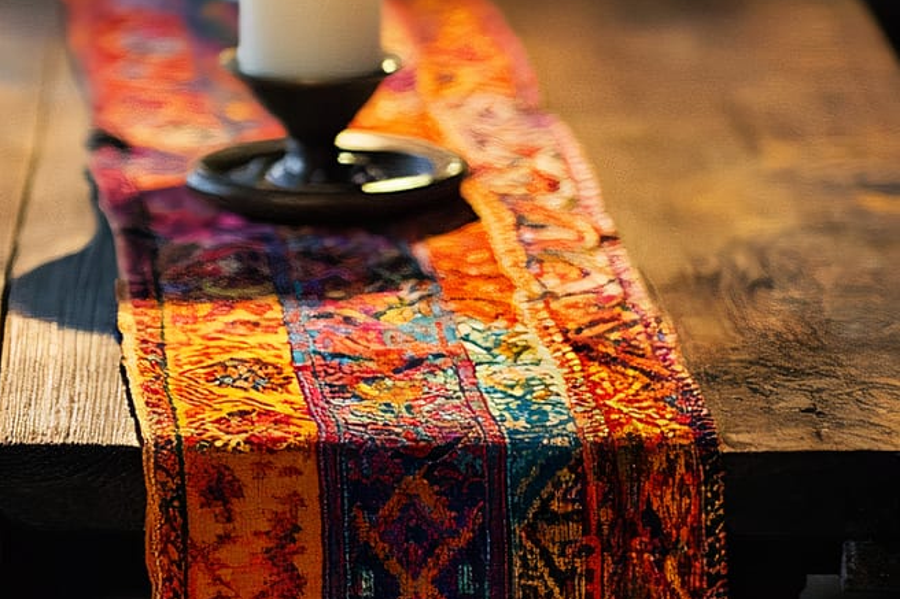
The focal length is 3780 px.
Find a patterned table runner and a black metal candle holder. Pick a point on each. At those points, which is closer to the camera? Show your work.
Patterned table runner: pixel (402, 570), depth ≈ 187.5 cm
Black metal candle holder: pixel (324, 156), depth ≈ 214.1 cm
Comparison: 187.5 < 214.1
Answer: patterned table runner
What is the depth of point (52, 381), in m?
1.915
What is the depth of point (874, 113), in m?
2.318
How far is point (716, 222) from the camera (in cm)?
212.6
